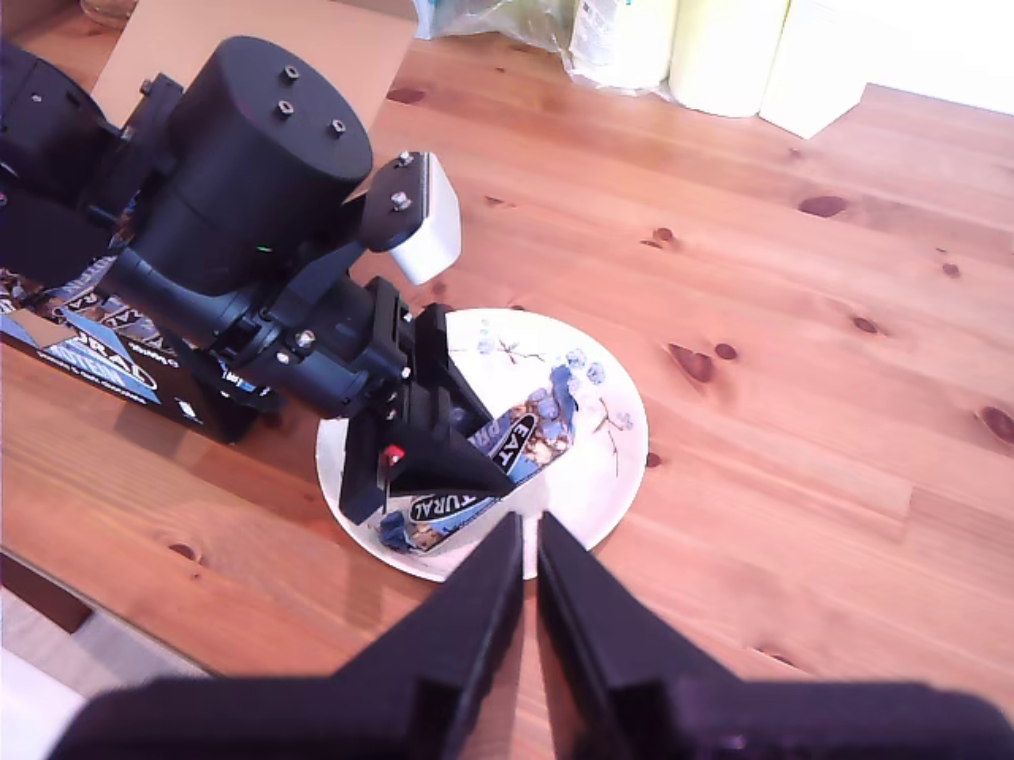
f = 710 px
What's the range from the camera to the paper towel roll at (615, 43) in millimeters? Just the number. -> 676
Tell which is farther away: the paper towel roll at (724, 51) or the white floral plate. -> paper towel roll
